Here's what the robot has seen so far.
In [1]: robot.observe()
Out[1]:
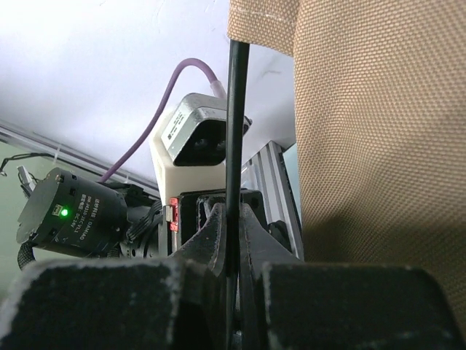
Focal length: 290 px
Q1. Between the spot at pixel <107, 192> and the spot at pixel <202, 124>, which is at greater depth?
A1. The spot at pixel <107, 192> lies farther out.

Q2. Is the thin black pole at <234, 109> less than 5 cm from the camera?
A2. nope

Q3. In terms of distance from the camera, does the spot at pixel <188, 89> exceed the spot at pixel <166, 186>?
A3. yep

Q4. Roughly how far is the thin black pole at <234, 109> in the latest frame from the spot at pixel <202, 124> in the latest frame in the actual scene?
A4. Best guess: 6.4 cm.

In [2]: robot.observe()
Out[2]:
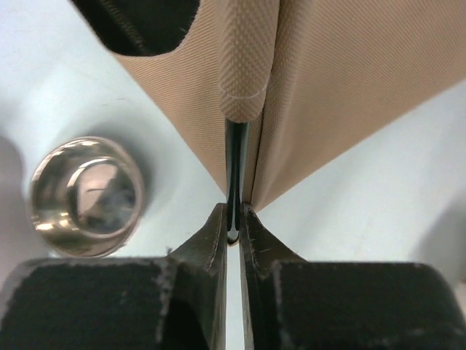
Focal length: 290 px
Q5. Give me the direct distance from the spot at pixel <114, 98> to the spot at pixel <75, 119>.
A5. approx 5.0 cm

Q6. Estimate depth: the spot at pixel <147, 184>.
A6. Maybe 29.8 cm.

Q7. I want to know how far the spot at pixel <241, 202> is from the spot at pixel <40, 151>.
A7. 29.5 cm

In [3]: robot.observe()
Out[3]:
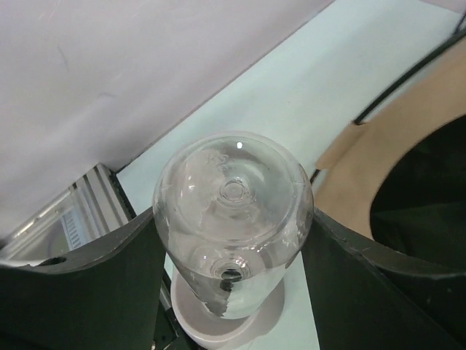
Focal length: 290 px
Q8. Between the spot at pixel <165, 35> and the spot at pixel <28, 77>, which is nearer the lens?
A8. The spot at pixel <28, 77> is closer.

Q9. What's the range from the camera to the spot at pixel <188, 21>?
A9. Close to 54.8 cm.

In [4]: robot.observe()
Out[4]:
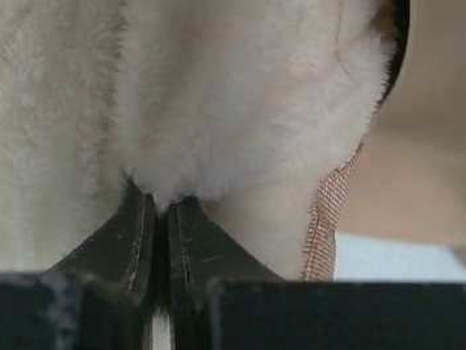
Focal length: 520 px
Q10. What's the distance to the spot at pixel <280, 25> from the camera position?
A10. Close to 12.3 cm.

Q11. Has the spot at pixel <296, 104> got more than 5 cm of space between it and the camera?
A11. yep

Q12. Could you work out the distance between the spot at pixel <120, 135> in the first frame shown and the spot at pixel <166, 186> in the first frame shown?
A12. Somewhere around 49.8 cm.

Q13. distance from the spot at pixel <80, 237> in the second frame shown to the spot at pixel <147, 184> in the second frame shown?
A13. About 8.7 cm, straight-line.

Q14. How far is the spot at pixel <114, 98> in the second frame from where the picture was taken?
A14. It's 31.1 cm away.

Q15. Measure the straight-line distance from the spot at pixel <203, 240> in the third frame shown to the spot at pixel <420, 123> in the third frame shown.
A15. Around 19.5 cm, point to point.

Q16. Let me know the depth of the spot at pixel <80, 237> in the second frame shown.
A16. Around 29.0 cm.

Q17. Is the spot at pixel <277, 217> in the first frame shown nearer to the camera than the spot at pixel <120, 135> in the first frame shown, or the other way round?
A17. Looks like the spot at pixel <277, 217> in the first frame shown.

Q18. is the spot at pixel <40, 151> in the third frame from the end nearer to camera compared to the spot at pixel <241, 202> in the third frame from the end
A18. nope

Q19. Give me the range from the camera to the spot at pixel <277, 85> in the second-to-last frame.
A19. It's roughly 58.0 cm from the lens.

